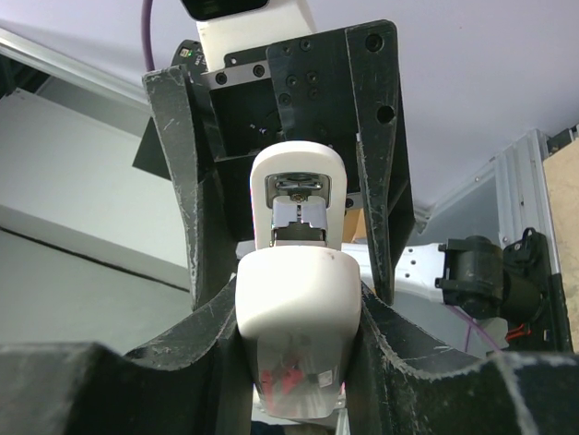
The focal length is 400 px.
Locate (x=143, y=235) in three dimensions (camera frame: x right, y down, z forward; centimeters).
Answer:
(-95.9, 12.3, 266.5)

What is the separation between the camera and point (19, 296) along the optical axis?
8.192ft

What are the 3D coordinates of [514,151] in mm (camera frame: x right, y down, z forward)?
(385, -112, 668)

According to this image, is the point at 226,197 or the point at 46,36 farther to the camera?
the point at 46,36

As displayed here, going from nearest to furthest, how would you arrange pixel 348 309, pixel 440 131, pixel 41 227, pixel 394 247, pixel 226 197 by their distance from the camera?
pixel 348 309 < pixel 394 247 < pixel 226 197 < pixel 440 131 < pixel 41 227

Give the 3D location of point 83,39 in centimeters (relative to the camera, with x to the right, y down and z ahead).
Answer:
(-35.0, -30.3, 69.2)

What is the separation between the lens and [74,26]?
674 mm

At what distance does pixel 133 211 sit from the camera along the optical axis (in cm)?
272.4

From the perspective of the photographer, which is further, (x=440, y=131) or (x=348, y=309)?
(x=440, y=131)

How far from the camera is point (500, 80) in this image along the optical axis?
0.585 m

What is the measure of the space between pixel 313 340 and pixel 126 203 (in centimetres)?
287.1

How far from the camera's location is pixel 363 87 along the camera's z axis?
0.176m

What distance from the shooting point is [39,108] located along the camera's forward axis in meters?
2.870

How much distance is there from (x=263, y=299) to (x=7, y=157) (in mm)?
3150

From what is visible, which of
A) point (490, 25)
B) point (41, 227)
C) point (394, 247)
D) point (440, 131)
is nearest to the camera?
point (394, 247)

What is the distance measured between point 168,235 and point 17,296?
963mm

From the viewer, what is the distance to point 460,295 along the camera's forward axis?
0.469 metres

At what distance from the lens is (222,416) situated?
0.259 ft

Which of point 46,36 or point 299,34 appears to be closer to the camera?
point 299,34

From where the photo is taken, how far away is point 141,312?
105.69 inches

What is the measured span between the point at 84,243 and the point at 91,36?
7.415 ft

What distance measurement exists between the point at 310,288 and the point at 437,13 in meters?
0.562

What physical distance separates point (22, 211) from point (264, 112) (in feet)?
9.247
